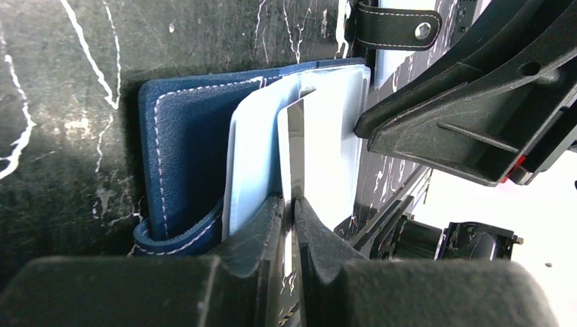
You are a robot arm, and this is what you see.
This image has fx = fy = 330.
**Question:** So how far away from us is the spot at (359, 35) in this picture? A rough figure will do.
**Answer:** Looks like 19 cm.

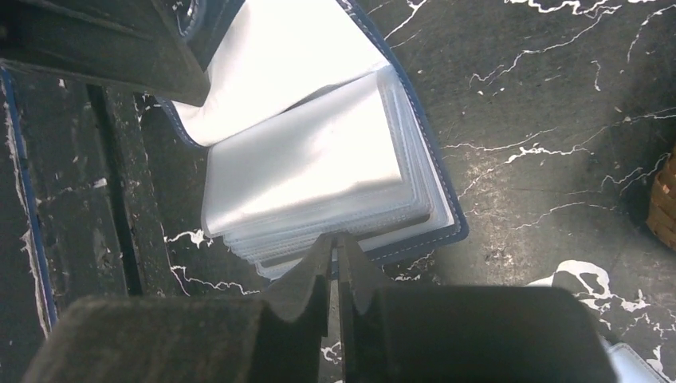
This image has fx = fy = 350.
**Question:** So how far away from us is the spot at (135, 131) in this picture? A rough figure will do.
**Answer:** Looks like 21 cm.

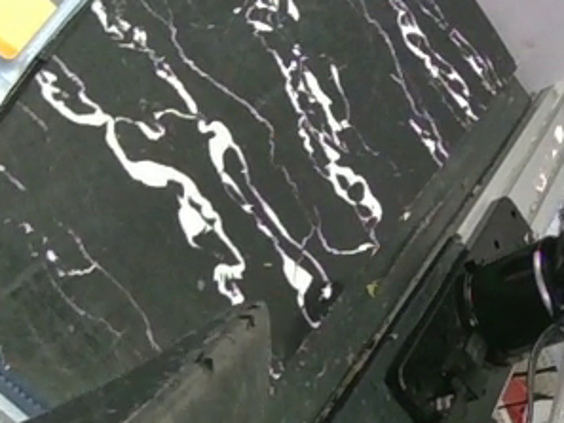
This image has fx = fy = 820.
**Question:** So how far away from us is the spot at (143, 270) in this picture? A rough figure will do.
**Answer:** Looks like 36 cm.

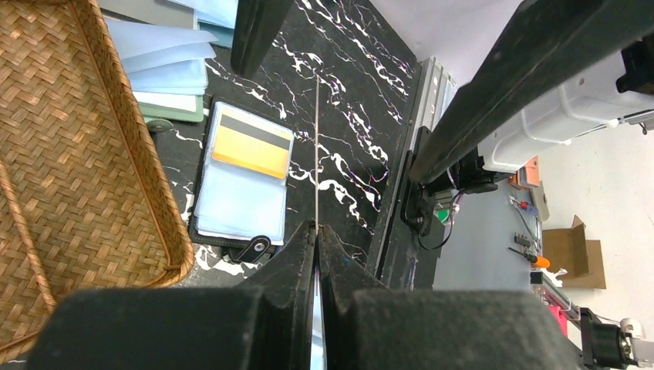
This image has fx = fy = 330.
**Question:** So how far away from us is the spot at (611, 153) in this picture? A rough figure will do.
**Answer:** Looks like 222 cm.

